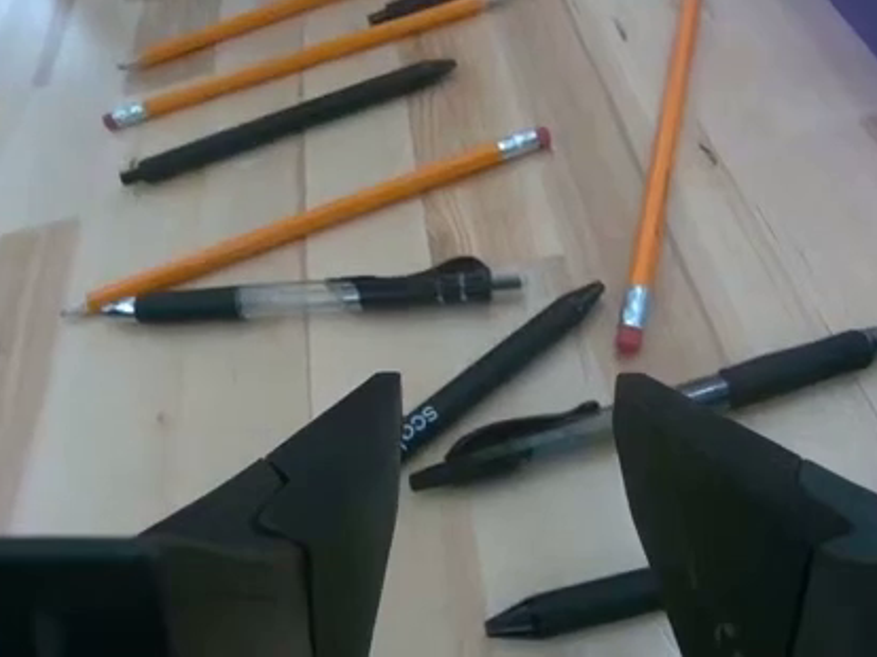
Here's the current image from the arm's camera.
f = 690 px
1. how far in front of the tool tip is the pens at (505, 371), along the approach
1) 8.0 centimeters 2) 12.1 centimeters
1)
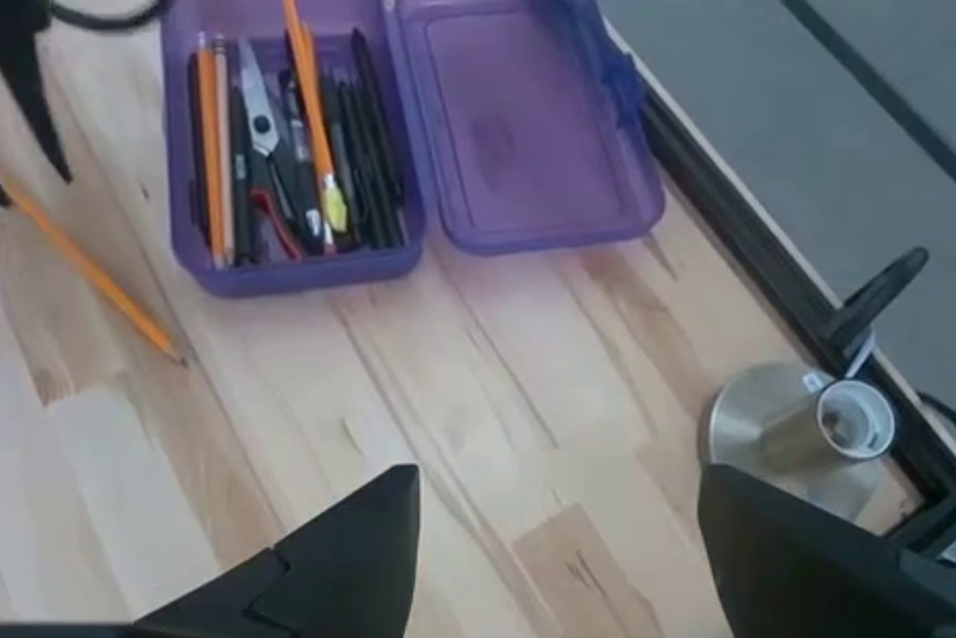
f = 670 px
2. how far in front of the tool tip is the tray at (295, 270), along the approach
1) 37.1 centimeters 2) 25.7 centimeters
2)
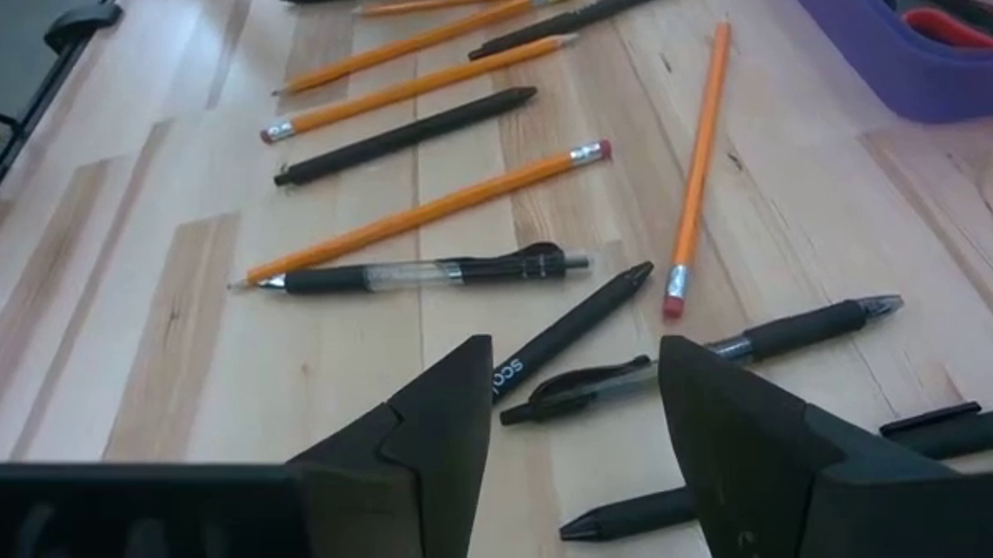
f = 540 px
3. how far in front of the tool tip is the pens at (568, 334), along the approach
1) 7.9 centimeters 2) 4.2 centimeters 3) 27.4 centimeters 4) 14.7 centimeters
1)
